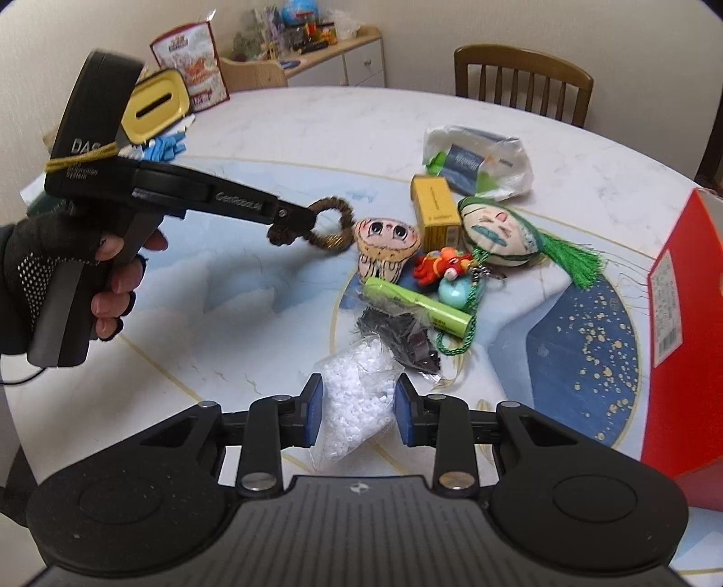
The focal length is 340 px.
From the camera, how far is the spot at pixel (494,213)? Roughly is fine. The z-distance from the camera to the spot at pixel (494,213) is 24 centimeters.
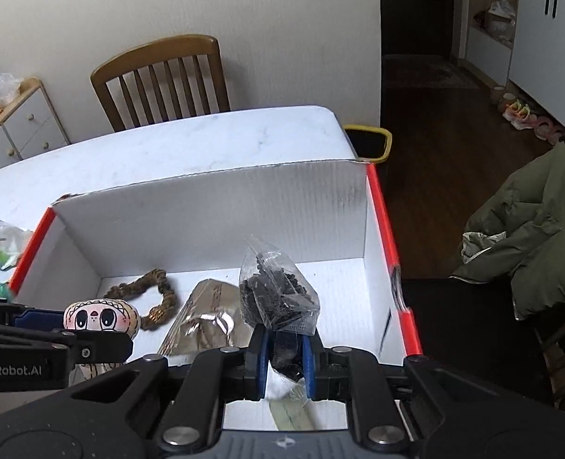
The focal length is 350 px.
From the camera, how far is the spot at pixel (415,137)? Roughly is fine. The z-distance from the camera to the spot at pixel (415,137) is 175 centimeters.
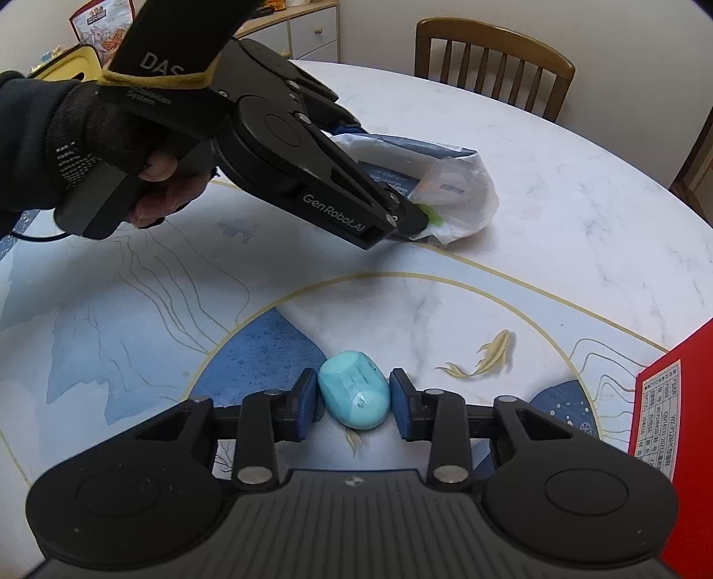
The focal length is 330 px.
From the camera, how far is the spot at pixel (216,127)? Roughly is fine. The z-distance from the camera to the spot at pixel (216,127) is 10 centimeters.
